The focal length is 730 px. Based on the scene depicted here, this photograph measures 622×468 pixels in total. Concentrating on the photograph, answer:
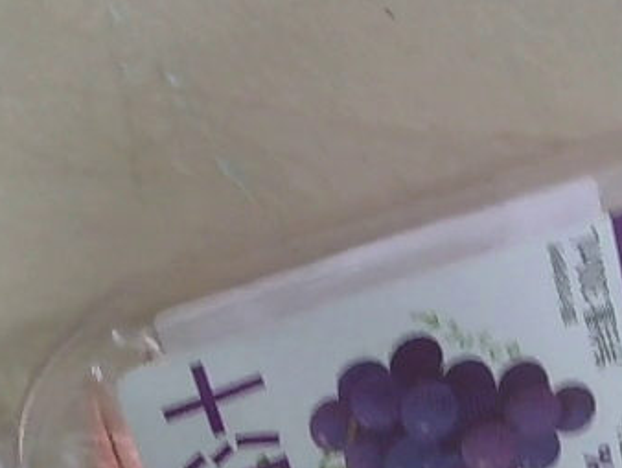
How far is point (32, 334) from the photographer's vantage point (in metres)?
0.137

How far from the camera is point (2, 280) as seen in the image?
0.136 meters

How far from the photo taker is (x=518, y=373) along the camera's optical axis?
0.107 metres

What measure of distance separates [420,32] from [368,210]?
36 mm

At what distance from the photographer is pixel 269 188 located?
140 mm

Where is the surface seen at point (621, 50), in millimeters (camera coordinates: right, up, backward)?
(64, 38, -147)

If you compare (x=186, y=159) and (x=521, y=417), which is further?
(x=186, y=159)

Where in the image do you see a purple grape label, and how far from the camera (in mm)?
(433,461), 107 mm

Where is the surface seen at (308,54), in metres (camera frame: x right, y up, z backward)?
(0.000, 0.034, -0.140)

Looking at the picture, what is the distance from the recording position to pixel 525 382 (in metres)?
0.108

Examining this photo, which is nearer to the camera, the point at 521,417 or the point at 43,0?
the point at 521,417

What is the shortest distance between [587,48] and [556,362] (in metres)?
0.071

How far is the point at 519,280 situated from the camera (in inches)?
4.15

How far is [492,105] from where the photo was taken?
14.4 centimetres

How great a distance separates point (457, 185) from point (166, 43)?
0.061 meters

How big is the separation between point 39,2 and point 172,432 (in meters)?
0.081

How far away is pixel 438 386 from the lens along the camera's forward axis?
10.6cm
